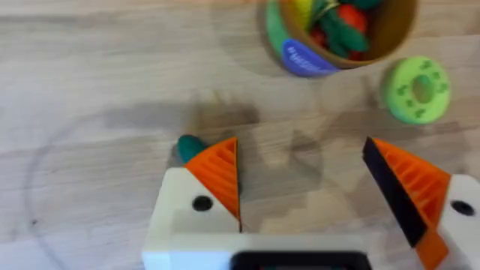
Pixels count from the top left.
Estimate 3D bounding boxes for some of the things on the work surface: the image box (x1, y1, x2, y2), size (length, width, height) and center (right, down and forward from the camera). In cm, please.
- green ring toy: [383, 56, 451, 124], [9.0, 8.6, 2.0], [23.1, -5.8, 36.5] cm

